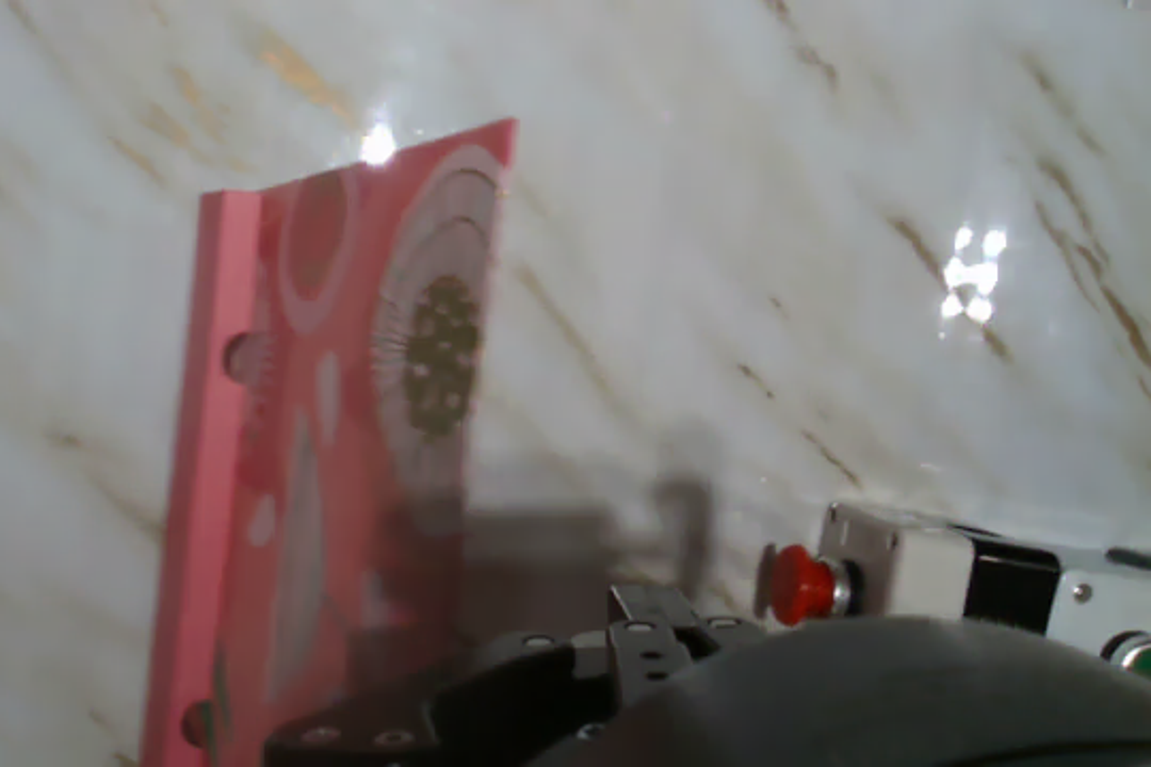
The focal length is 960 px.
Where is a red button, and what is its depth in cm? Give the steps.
Pixel: (802, 576)
Edge pixels: (772, 585), (834, 585)
Size in the image = 834 − 772 = 62 px
Actual size ≈ 2.6 cm
Depth = focal length × actual size / size in the image = 960 × 2.6 / 62 = 40.3 cm
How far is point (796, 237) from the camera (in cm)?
44.7
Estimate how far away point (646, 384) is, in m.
0.444
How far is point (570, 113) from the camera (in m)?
0.434
